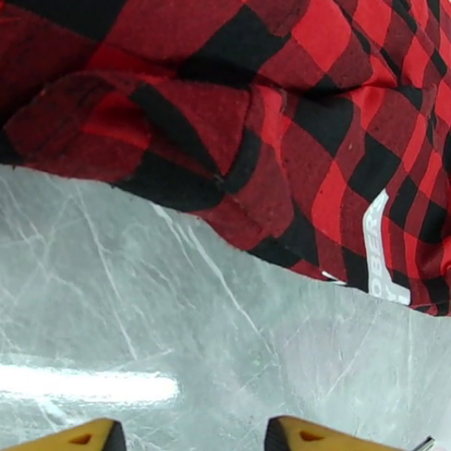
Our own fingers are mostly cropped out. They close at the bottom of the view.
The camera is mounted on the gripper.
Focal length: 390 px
Input: If I want the jaws centered on the folded sleeve @ (115, 127) vertically in the wrist view, how far up or down do I go? Tell me briefly.
Output: Move 2.5 inches up.
Input: which way to nudge the arm for the folded sleeve @ (115, 127), left or right
Tell me briefly.
Output: My answer: left.
Input: Teleop check — nudging the hand 4 inches forward, would it still be short of the folded sleeve @ (115, 127)?
Output: no
